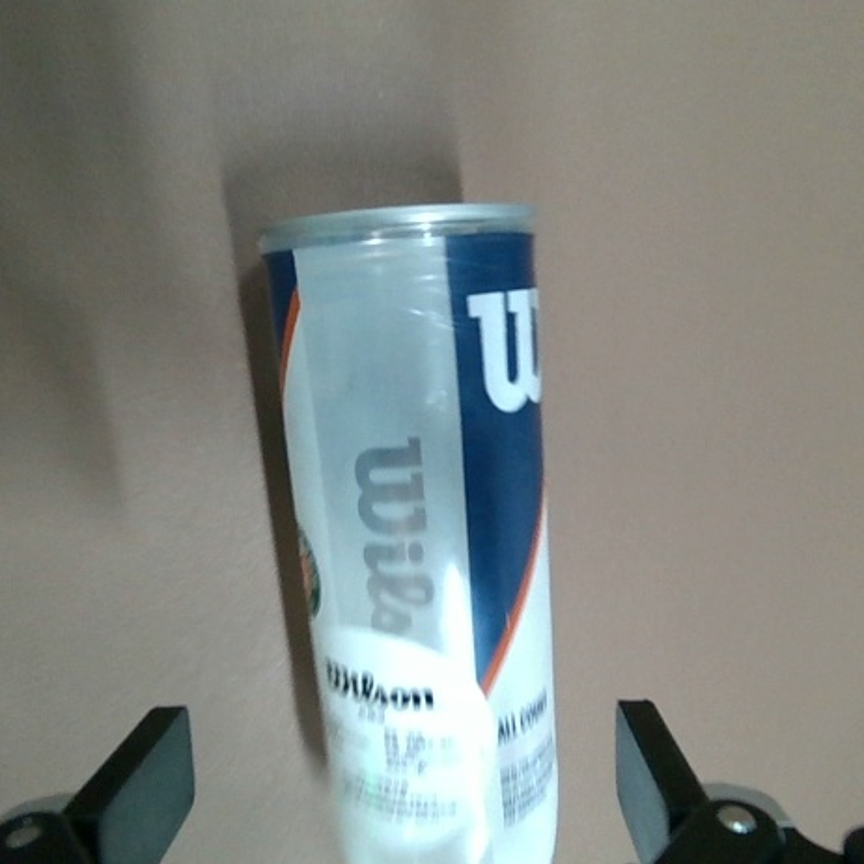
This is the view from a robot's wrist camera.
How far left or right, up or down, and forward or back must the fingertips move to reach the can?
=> right: 0.1 cm, up: 3.7 cm, forward: 1.1 cm
